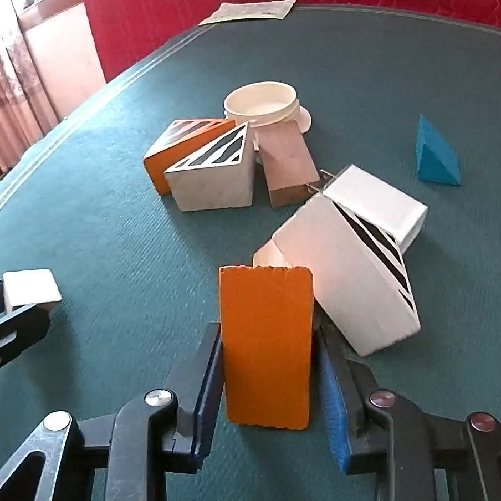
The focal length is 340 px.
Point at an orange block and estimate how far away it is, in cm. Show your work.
Location: (265, 302)
Opposite edges: (223, 347), (311, 347)
Size in the image = 311 - 223 = 88 px
True size: about 2.8 cm
Distance from the camera = focal length * true size / size in the image = 340 * 2.8 / 88 = 10.8 cm
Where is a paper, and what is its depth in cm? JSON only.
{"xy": [268, 10], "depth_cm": 44.9}
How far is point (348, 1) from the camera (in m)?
0.456
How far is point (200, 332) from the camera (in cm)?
14.3
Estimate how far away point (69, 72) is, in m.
1.359
